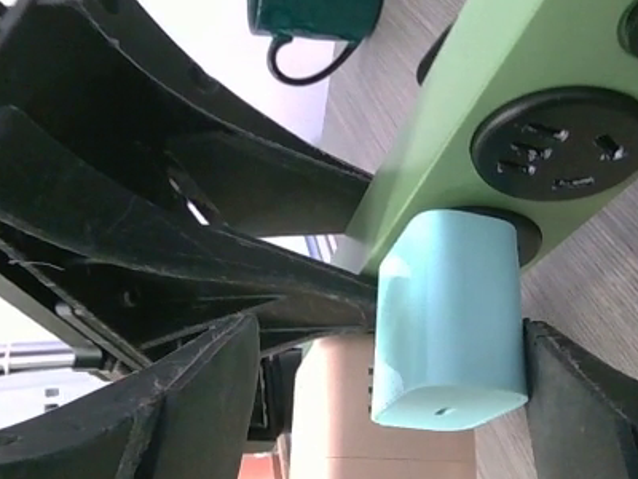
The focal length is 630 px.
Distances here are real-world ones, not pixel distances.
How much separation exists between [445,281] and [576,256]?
0.113 metres

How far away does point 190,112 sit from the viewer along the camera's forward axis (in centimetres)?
18.7

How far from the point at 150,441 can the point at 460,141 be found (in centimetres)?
7.5

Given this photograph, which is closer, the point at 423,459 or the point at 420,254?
the point at 420,254

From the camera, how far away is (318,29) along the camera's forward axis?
444 mm

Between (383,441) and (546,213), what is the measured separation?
94 millimetres

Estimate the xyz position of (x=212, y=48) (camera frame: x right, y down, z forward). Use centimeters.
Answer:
(-10.2, -18.7, 63.3)

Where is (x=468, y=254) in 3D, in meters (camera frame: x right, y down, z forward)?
(0.033, 0.003, 0.134)

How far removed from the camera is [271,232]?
8.91 inches

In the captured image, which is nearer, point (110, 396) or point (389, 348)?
point (110, 396)

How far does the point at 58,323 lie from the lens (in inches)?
7.26

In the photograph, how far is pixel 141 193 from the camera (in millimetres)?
201

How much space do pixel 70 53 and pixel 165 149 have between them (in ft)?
0.126

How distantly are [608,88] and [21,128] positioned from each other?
0.395 ft

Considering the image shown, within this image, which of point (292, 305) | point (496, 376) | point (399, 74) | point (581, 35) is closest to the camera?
point (581, 35)

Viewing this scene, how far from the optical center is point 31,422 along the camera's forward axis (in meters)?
0.083

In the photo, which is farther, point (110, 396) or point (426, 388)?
point (426, 388)

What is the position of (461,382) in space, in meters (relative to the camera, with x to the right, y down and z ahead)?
(0.029, 0.029, 0.123)

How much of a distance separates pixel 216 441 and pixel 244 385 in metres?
0.021

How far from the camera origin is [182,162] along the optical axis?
20.4 centimetres

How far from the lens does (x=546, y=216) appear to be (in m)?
0.140

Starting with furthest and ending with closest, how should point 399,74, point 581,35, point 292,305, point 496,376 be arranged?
point 399,74 > point 292,305 > point 496,376 > point 581,35

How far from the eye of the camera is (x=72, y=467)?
68 mm
